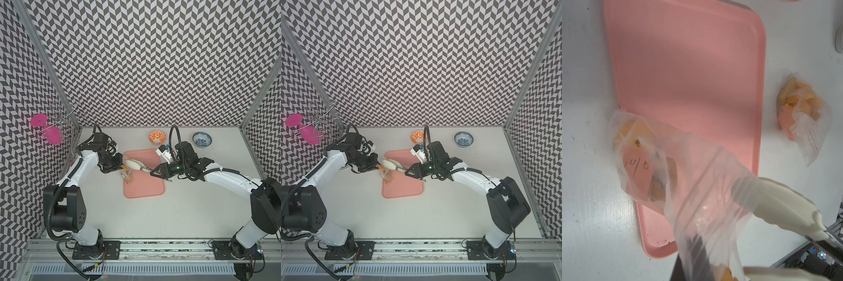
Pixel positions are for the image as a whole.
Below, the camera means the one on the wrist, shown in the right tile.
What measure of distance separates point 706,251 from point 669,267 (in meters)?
0.238

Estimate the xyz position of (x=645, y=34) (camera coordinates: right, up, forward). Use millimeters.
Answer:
(-64, 110, 173)

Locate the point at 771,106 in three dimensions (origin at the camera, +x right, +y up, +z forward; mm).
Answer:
(130, 60, 328)

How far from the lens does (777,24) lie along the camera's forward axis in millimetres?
299

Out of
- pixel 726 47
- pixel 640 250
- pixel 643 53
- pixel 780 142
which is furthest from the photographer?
pixel 780 142

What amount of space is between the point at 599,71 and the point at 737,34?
0.658ft

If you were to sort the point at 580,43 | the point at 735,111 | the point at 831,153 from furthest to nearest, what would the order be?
the point at 831,153 > the point at 735,111 > the point at 580,43

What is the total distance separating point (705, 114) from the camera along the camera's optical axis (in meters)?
0.238

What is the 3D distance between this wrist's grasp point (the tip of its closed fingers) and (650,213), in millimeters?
140

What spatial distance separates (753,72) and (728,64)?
0.188 ft

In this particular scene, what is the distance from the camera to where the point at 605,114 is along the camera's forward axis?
160 mm

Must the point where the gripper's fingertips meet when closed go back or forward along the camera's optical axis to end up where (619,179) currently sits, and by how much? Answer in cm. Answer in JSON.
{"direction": "forward", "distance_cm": 8.6}

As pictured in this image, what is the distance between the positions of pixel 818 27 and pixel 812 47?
0.038 metres

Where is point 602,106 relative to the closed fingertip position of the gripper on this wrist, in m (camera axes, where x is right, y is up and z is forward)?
(-0.094, 0.089, 0.065)

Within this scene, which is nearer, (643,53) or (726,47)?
(643,53)

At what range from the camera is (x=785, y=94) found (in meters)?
0.327

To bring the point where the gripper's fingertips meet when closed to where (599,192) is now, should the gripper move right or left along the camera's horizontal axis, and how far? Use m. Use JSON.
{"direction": "left", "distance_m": 0.108}

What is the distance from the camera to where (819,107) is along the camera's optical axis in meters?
0.307

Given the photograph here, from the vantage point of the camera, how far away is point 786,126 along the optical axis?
0.326 meters

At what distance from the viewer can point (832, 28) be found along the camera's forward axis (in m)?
0.409

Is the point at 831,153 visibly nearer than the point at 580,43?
No

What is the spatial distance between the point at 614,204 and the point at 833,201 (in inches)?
29.84

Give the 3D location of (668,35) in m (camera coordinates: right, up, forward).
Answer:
(-0.041, 0.117, 0.188)

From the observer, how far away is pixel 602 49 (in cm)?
15.1

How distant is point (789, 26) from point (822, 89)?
19.2 cm

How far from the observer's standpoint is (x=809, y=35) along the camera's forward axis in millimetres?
360
